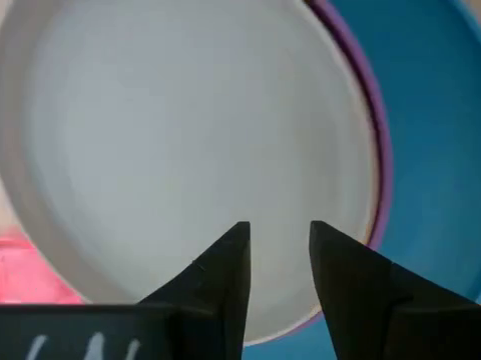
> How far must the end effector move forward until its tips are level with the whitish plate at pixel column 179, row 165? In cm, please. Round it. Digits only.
8
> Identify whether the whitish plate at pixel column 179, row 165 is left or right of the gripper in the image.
left
